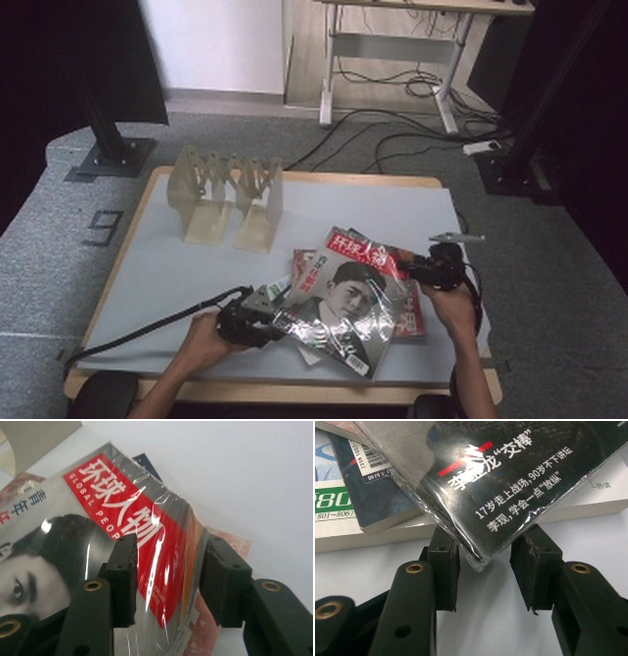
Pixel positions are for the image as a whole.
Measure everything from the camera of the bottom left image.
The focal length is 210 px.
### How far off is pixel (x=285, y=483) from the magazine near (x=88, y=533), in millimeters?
194

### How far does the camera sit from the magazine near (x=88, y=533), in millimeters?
196

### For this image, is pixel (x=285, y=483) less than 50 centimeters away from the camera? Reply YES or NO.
YES.

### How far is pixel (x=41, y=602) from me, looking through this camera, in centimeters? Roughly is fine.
17

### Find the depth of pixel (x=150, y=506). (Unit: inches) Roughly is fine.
7

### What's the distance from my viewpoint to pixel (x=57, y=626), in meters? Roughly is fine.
0.06

